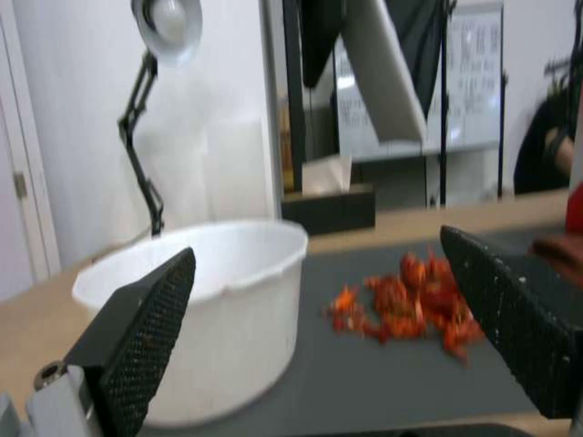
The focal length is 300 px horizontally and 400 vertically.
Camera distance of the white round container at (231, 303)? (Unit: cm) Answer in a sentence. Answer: The range from the camera to the white round container at (231, 303) is 21.8 centimeters.
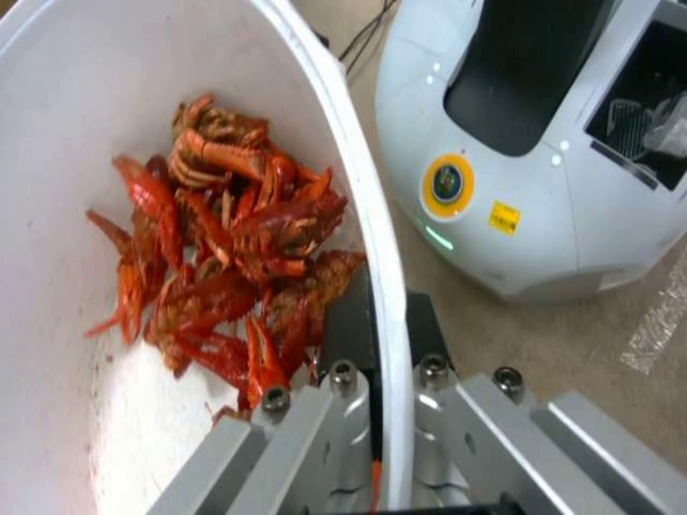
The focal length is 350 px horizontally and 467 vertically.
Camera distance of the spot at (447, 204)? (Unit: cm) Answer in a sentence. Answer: The range from the camera to the spot at (447, 204) is 55.9 centimeters.
